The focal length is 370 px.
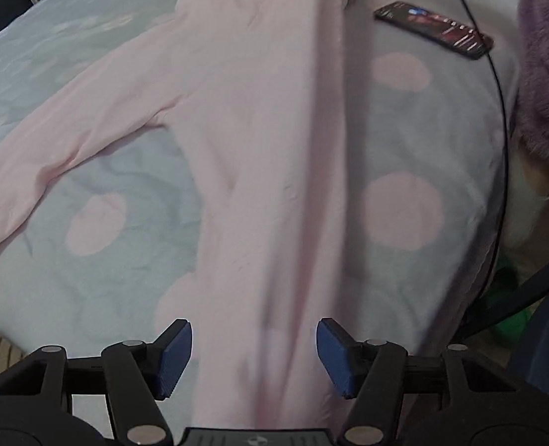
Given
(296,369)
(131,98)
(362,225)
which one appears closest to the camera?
(296,369)

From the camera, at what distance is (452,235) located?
0.254 m

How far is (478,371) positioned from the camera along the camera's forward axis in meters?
0.083

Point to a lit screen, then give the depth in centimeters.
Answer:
(433, 29), 39.3 centimeters

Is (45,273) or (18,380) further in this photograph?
(45,273)

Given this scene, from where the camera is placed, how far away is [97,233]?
0.315 metres

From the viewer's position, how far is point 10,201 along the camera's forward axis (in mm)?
372

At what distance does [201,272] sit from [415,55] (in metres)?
0.332

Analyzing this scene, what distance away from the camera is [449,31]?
15.26 inches

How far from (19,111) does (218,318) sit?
0.579 m

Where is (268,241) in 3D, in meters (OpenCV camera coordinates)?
(-0.004, 0.011, 0.234)

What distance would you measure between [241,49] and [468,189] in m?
0.325

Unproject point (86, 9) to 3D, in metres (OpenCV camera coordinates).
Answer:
(-0.499, -0.588, 0.792)

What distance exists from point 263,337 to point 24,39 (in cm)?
117.5

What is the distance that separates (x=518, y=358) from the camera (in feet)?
0.794

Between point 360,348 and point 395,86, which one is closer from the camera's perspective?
point 360,348

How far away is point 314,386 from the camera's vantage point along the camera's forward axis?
202 millimetres

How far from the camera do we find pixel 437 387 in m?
0.089
